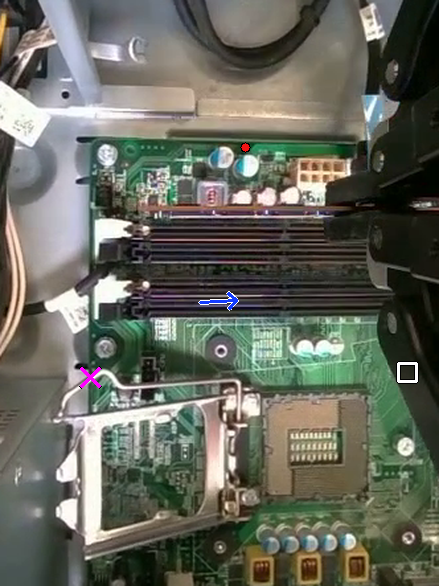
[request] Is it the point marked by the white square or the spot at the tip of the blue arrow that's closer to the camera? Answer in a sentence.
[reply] The closer one is the point marked by the white square.
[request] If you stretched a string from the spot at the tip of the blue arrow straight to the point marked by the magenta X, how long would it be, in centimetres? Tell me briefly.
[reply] Close to 5.9 cm.
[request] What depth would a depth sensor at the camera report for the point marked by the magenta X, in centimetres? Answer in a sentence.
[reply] The camera is 17.5 cm from the point marked by the magenta X.
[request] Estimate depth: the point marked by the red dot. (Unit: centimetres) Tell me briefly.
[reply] Roughly 19.7 cm.
